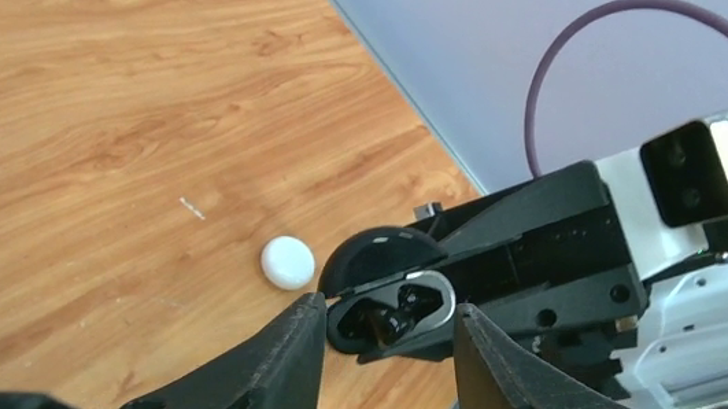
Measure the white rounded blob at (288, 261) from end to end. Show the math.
Actual size ≈ 4.8 cm
Opposite edges: (288, 236), (288, 290)
Size in the image = 290 − 236 = 54 px
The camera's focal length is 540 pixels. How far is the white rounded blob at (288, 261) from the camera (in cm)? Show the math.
Depth = focal length × actual size / size in the image = 540 × 4.8 / 54 = 48.0 cm
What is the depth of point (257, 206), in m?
0.499
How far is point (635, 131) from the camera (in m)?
0.692
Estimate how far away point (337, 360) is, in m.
0.477
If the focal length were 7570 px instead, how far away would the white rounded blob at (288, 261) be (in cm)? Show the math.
Depth = focal length × actual size / size in the image = 7570 × 4.8 / 54 = 672.9 cm
